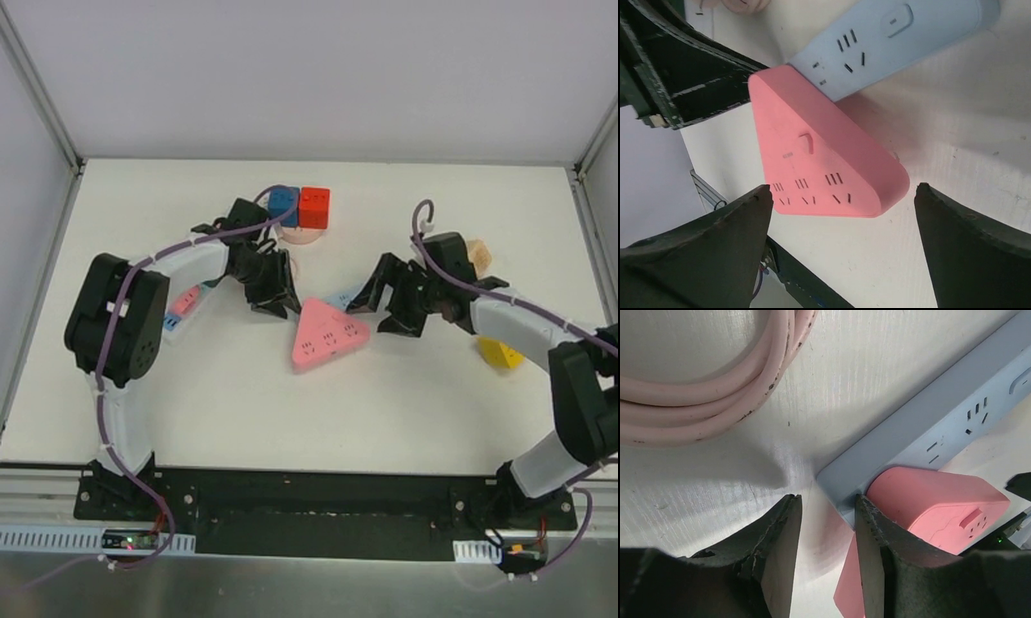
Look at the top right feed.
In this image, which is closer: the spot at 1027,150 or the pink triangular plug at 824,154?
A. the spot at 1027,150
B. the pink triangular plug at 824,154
A.
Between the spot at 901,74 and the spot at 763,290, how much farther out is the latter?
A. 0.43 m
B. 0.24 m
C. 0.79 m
A.
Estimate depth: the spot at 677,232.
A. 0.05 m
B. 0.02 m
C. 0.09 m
C.
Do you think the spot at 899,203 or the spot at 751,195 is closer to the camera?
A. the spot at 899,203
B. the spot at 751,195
B.
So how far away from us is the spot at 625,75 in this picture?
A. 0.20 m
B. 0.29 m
A.
